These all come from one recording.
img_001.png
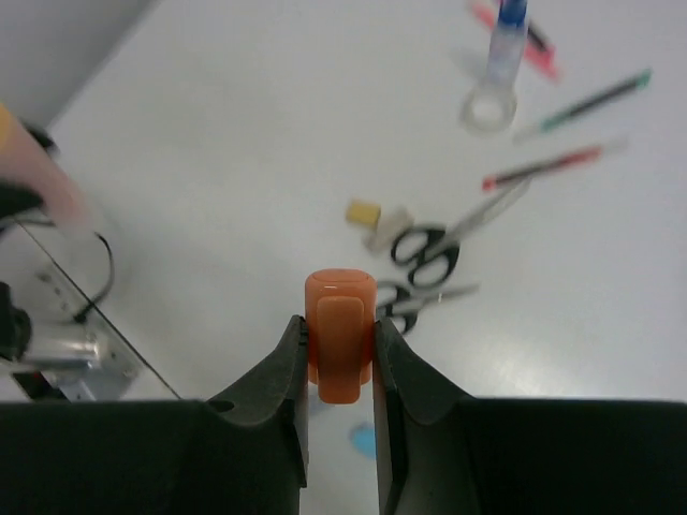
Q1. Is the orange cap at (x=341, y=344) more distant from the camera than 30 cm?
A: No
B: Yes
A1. A

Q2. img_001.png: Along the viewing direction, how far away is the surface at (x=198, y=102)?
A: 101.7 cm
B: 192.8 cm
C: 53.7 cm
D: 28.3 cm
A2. C

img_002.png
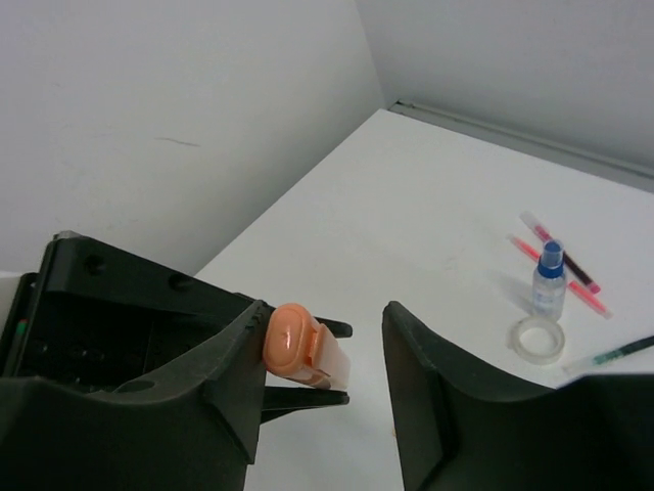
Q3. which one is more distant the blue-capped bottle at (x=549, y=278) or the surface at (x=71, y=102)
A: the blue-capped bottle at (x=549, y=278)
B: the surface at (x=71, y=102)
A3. B

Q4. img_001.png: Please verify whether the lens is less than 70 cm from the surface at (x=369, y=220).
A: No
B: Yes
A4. B

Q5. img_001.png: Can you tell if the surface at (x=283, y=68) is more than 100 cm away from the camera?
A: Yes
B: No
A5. B

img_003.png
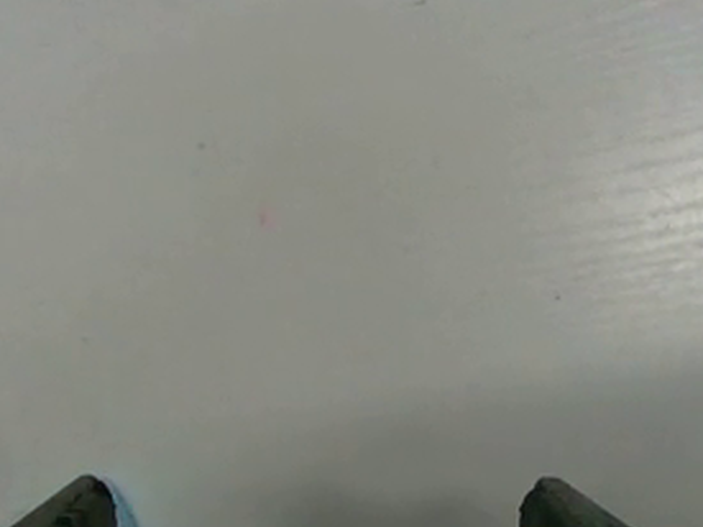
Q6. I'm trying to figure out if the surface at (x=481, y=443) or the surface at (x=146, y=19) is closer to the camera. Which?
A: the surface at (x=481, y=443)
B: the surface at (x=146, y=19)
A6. A

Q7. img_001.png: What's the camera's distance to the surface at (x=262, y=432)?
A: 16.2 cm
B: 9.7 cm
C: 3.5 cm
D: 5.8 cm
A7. D

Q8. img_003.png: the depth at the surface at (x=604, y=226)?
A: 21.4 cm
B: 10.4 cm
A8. A

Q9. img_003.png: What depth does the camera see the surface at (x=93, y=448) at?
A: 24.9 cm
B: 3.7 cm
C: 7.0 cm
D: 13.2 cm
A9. A

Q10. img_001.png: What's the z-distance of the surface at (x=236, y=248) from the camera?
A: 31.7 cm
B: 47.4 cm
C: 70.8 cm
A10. B

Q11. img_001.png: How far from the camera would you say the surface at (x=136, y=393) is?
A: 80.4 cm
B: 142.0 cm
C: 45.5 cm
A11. C

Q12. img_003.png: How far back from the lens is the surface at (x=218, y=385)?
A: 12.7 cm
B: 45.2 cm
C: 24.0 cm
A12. C

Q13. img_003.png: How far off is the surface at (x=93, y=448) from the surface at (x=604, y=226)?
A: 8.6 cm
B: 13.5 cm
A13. B

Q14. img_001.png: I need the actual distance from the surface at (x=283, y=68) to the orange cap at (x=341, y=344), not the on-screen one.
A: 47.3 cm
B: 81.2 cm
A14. A

